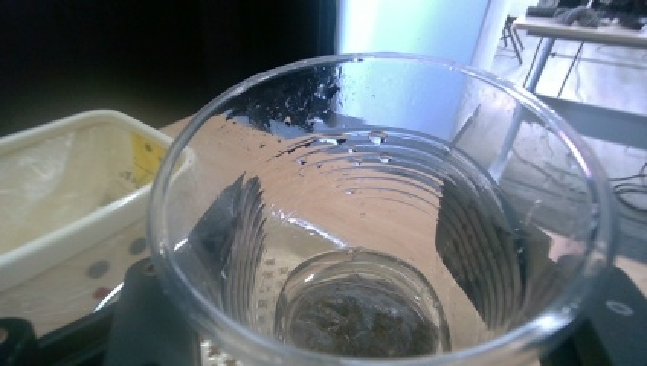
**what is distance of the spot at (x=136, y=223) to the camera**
9.3 in.

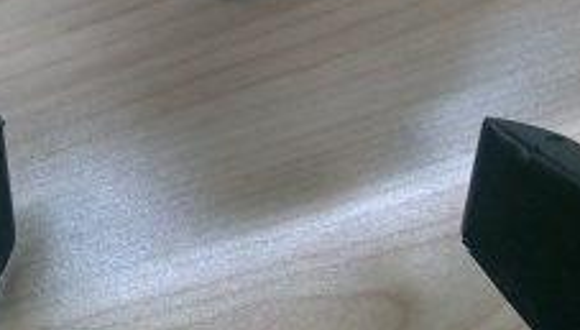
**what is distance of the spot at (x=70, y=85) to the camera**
4.7 in.

